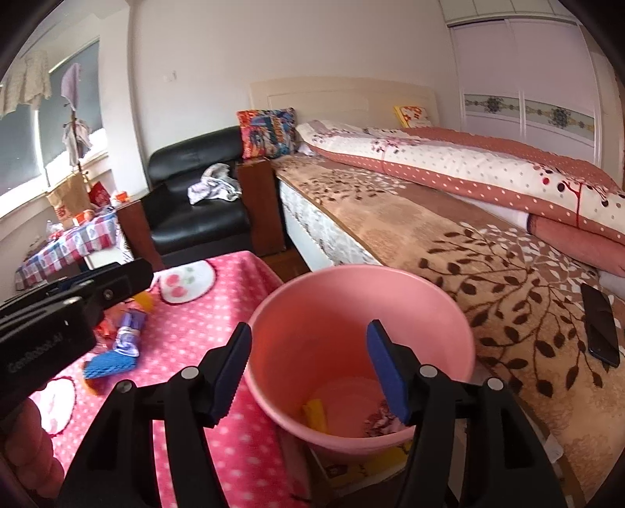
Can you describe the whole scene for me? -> A black two-fingered gripper reaches toward a pink bucket with a few scraps inside, next to a table draped in a pink cloth. Behind it are a large bed with patterned bedding and a black armchair with a crumpled cloth on the seat. A window is on the left, and pale sliding cupboard doors stand at the back right.
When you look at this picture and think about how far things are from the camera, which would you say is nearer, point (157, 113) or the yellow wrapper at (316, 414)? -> Looking at point (157, 113) and the yellow wrapper at (316, 414), what sits nearer the lens is the yellow wrapper at (316, 414).
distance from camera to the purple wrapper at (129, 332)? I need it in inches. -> The range from the camera to the purple wrapper at (129, 332) is 9.9 inches.
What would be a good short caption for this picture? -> Gripper over a bedroom bin
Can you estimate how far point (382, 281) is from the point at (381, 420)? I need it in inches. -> Taking depth into account, the point at (381, 420) and point (382, 281) are 8.7 inches apart.
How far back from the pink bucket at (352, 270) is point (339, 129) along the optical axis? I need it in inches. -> The camera's distance to point (339, 129) is greater than its distance to the pink bucket at (352, 270) by 37.7 inches.
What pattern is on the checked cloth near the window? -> Plaid
